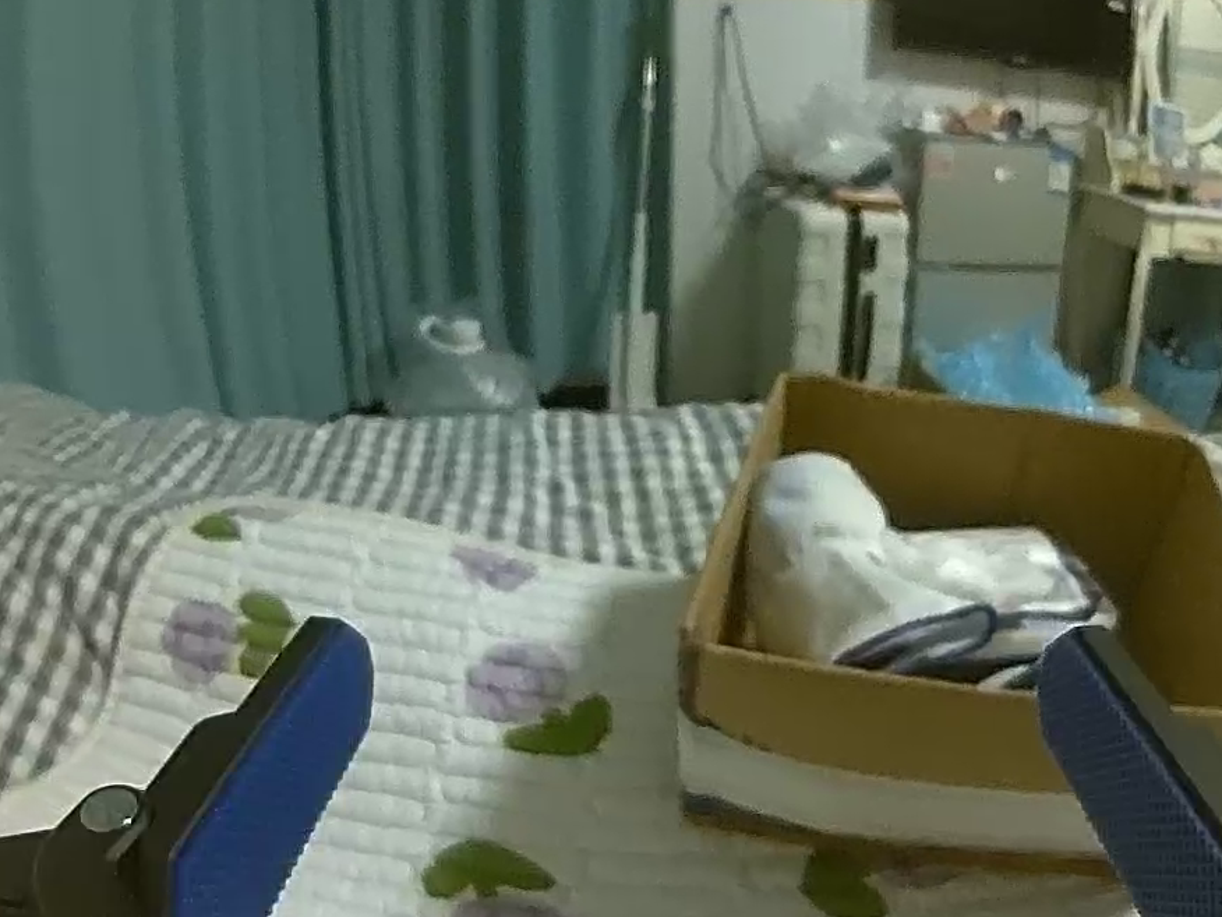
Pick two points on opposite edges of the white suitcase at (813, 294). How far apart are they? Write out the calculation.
Real size ≈ 32.8 cm
Endpoints: (761, 294), (905, 296)
Size in the image = √((905 - 761)² + (296 - 294)²) = 144 px
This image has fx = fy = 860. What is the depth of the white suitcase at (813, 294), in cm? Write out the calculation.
Distance = focal length × real size / size in the image = 860 × 32.8 / 144 = 195.9 cm
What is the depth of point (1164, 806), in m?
0.07
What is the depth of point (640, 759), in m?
0.33
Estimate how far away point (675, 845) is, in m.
0.30
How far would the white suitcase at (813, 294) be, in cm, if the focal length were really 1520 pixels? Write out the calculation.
Distance = focal length × real size / size in the image = 1520 × 32.8 / 144 = 346.2 cm
